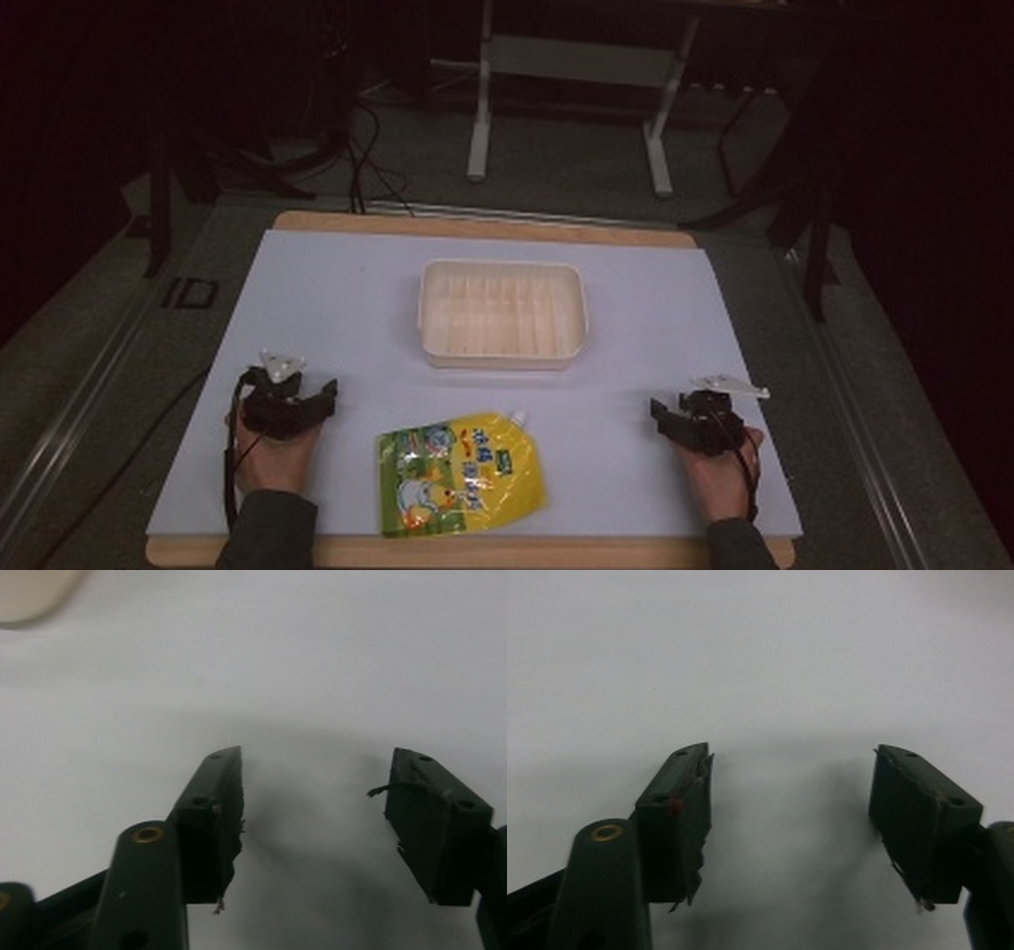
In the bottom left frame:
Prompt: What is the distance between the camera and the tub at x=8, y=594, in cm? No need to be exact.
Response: 21 cm.

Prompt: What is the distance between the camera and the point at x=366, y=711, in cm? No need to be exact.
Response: 15 cm.

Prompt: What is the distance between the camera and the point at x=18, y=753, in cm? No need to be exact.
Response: 16 cm.

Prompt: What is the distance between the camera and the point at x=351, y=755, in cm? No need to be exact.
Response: 14 cm.

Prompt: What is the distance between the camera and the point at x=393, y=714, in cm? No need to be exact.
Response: 15 cm.

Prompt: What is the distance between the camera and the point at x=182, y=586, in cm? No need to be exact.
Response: 20 cm.

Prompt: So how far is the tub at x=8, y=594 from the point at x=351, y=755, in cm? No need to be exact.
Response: 21 cm or so.

